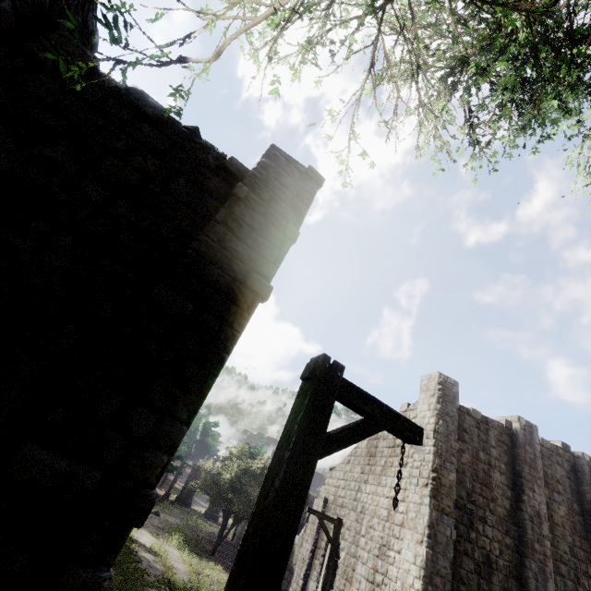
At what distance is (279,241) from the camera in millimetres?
5145

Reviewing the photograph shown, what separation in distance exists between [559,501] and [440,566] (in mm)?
8251

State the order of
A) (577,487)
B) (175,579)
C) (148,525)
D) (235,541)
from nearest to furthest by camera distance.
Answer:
(175,579) < (577,487) < (148,525) < (235,541)

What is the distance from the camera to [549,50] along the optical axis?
5.53 ft

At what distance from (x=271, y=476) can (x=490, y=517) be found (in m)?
15.9

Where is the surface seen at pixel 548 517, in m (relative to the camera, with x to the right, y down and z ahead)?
(11.89, 10.45, 13.91)

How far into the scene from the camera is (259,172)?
5.44m

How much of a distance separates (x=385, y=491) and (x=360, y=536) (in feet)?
8.63

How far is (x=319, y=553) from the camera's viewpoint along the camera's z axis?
17.4 metres

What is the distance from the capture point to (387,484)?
15.2m

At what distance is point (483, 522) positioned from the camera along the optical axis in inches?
504

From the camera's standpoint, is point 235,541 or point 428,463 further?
point 235,541

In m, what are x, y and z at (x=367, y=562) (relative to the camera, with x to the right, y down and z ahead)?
(3.38, 12.45, 13.77)

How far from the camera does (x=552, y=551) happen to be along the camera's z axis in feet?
43.4

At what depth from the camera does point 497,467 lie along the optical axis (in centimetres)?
1420

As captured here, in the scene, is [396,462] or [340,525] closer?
[340,525]

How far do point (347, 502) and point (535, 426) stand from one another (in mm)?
11104

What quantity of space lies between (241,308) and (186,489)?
4836 centimetres

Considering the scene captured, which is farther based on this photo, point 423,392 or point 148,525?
point 148,525

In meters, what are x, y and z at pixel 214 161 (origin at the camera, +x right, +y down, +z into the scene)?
(-1.49, -2.48, 5.46)

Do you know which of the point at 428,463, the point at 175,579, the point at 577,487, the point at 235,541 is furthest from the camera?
the point at 235,541

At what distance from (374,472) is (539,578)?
7.34m

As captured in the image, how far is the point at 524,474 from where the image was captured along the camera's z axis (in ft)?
46.2
